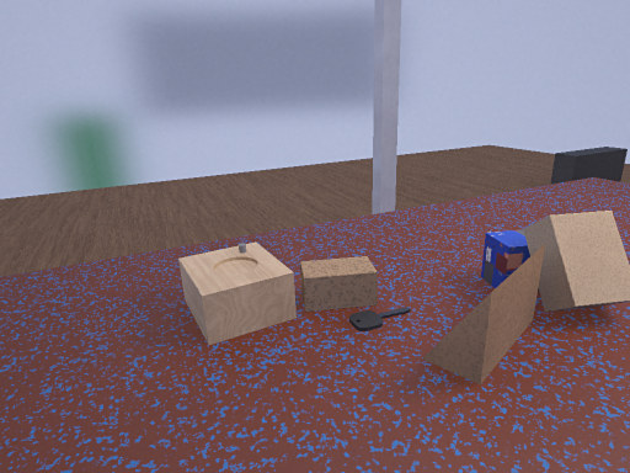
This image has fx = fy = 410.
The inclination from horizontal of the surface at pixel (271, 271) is 2°.
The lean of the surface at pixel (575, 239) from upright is 36°.
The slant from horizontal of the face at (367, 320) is 2°.
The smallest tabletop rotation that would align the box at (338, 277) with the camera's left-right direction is 7°.
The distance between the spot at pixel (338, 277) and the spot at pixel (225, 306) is 4.2 inches.
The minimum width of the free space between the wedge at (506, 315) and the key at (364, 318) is 1.7 inches.
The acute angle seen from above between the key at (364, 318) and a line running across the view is 21°.
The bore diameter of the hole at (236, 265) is 1.6 inches.
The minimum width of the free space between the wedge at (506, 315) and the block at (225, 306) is 4.8 inches.
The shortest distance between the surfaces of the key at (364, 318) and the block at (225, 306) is 1.9 inches.
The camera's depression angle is 20°.
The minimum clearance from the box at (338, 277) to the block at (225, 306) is 0.5 inches.
